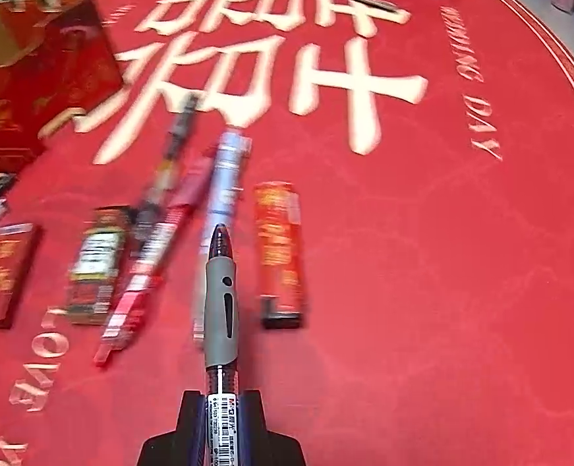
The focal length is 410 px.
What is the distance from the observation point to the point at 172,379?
15.9 centimetres

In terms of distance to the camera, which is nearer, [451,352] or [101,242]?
[451,352]

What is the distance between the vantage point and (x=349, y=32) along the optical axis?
329 mm

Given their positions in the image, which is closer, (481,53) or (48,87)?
(48,87)

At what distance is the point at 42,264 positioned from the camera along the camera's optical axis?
201mm

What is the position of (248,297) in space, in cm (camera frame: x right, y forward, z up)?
(-1.7, 18.0, -2.9)

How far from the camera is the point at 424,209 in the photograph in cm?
20.6

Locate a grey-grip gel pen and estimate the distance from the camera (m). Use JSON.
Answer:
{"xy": [223, 310], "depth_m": 0.128}

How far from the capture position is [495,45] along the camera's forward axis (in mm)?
322

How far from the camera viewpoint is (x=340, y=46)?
31.4cm

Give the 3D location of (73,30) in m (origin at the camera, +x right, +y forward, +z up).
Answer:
(-0.142, 0.236, 0.152)

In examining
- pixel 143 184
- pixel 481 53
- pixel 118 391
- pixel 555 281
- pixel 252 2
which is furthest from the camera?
pixel 252 2

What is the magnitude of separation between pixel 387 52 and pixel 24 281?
1.018ft

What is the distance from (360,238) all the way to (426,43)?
22.6 centimetres

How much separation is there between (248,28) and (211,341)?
319 millimetres

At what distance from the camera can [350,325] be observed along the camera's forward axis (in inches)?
6.70

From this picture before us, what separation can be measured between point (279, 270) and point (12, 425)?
5.89 inches

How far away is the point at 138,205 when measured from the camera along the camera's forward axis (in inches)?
8.45
